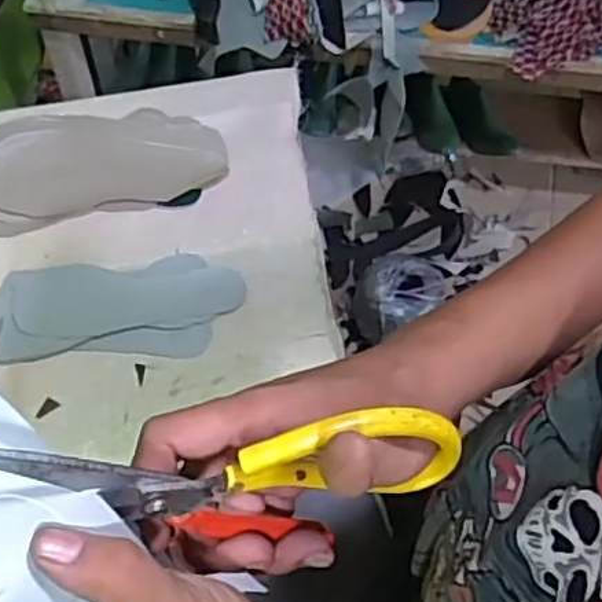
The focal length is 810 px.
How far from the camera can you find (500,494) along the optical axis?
1.311 ft

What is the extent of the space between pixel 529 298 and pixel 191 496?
19.3cm

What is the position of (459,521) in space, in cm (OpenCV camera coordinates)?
(8.2, 11.3, 42.9)

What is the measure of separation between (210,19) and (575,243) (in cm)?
87.7

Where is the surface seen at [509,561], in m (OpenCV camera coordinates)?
(0.093, 0.116, 0.372)

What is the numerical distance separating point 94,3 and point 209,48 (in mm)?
187

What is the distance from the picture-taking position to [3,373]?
812 mm

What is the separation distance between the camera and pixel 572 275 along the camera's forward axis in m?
0.413

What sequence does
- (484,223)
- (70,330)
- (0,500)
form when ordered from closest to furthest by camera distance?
(0,500) < (70,330) < (484,223)

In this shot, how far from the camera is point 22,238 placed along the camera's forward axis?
0.876 meters

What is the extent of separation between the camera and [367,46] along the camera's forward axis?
45.78 inches

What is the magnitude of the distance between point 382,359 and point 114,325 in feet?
1.718

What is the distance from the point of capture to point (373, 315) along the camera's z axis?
1472 mm

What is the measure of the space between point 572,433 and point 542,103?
1362 millimetres

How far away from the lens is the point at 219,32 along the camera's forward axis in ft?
3.833

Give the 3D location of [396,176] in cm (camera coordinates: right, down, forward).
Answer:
(20.2, -26.4, 172.0)

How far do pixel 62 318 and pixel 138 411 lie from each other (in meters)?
0.129

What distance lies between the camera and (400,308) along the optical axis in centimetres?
144.2

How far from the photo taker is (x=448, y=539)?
436mm

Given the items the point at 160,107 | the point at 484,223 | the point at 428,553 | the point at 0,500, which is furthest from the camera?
the point at 484,223

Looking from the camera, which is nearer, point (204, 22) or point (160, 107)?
point (160, 107)

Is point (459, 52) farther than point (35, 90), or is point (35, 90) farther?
point (35, 90)
